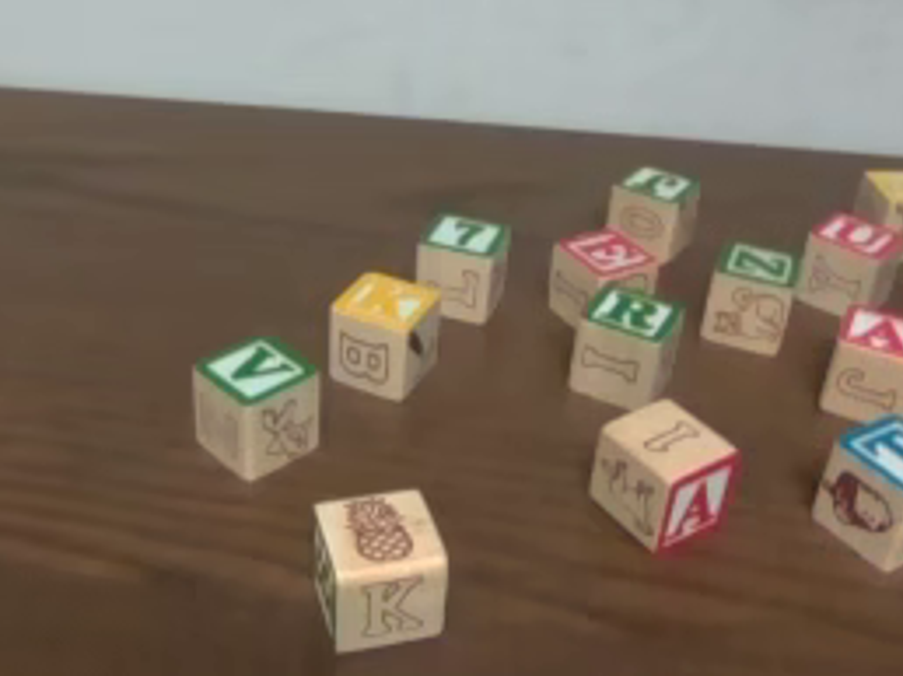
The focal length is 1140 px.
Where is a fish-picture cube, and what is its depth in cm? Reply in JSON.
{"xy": [383, 348], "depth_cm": 39.2}
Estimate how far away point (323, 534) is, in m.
0.301
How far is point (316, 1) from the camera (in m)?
0.596
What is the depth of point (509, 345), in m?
0.436
